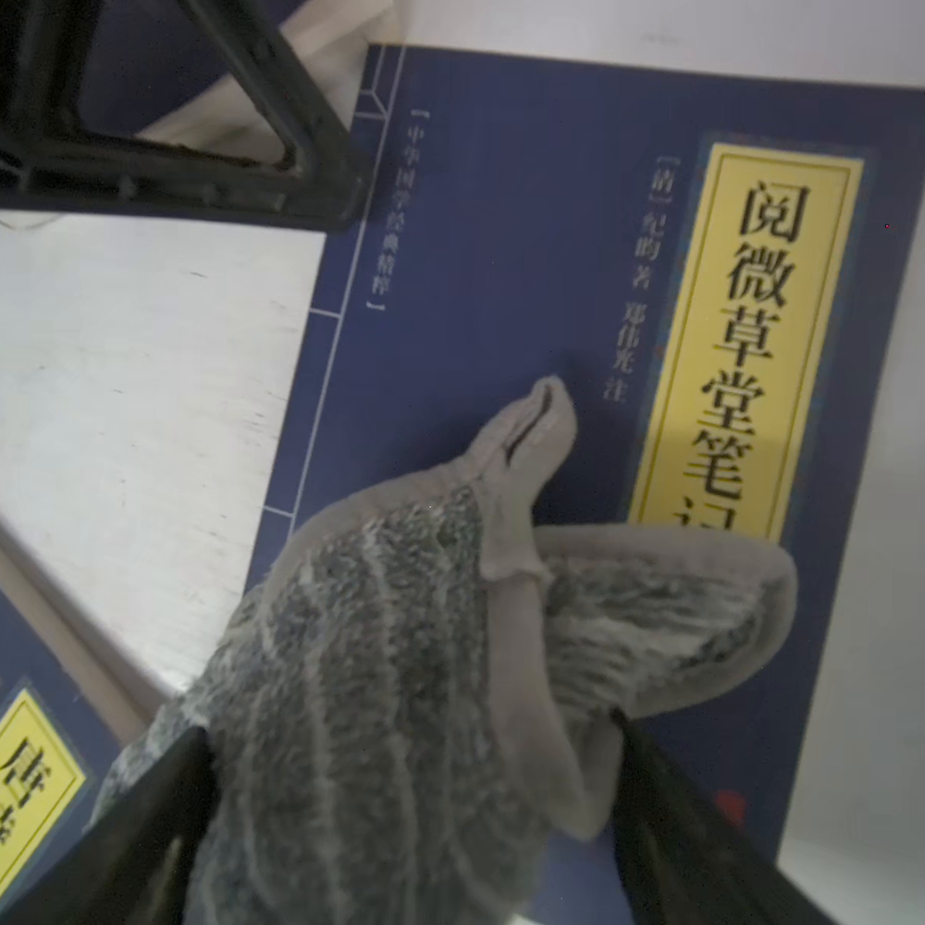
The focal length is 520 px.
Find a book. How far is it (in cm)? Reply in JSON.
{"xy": [628, 229], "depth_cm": 12.5}
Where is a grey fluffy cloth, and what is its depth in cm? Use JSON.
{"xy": [433, 653], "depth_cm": 8.5}
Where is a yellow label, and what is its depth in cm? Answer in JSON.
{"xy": [741, 358], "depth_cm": 11.9}
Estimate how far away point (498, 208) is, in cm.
13.3
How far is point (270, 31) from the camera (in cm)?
9.9
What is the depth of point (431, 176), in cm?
13.7
